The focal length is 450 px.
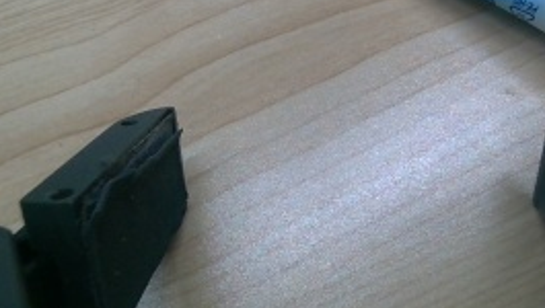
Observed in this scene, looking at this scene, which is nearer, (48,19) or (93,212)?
(93,212)

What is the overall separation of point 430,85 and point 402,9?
0.084 ft

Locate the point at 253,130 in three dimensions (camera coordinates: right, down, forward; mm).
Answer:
(-4, -6, 111)

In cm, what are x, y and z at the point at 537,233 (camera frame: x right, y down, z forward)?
(6.0, 1.8, 9.4)

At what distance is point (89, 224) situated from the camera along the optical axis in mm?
66

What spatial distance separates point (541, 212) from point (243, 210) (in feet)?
0.225

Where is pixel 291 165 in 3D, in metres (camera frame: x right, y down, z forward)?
(0.005, 0.003, 0.107)

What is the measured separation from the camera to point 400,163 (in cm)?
10.4

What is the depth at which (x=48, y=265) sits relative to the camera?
0.223 feet

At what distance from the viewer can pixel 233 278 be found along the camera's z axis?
0.098m

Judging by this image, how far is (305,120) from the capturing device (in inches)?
4.37

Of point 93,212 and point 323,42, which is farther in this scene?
point 323,42

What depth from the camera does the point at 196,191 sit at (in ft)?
0.350

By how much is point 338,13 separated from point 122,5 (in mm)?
61

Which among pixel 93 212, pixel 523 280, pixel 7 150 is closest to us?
pixel 93 212

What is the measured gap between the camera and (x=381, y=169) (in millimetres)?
104

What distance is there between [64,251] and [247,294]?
41mm

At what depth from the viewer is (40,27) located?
13.0 centimetres

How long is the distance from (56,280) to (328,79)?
2.95 inches

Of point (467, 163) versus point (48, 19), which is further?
point (48, 19)

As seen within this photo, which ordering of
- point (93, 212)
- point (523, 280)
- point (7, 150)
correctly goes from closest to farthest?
point (93, 212) < point (523, 280) < point (7, 150)

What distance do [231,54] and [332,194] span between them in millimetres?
47

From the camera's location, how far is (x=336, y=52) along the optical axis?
118 millimetres
